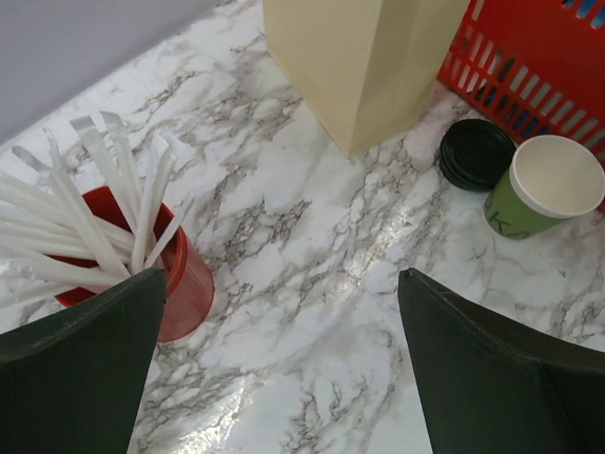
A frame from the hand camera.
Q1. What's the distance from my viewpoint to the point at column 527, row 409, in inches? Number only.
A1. 2.6

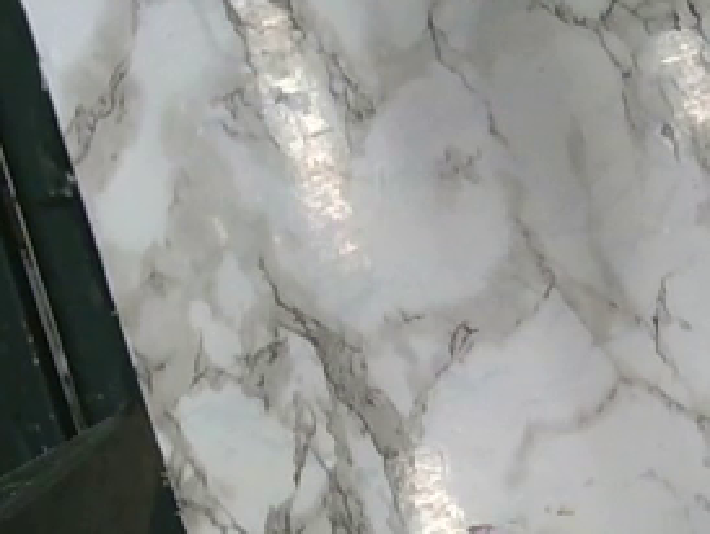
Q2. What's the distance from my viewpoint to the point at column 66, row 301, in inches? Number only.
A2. 16.1

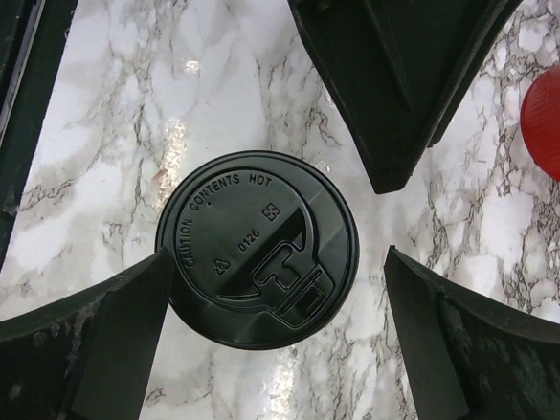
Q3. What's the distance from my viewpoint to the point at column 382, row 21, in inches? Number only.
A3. 4.7

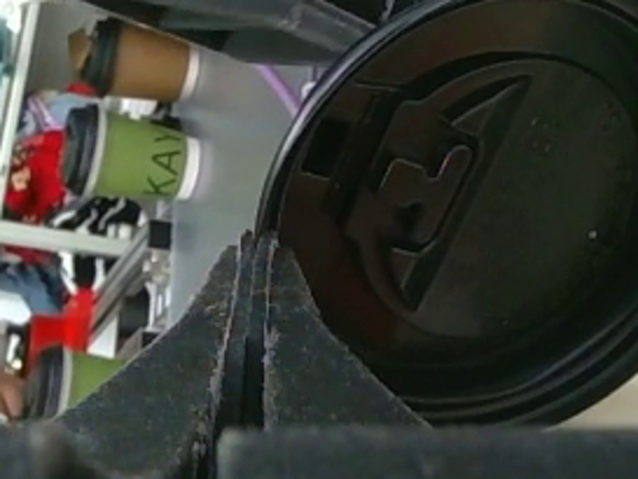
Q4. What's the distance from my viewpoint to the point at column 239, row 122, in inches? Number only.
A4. 30.5

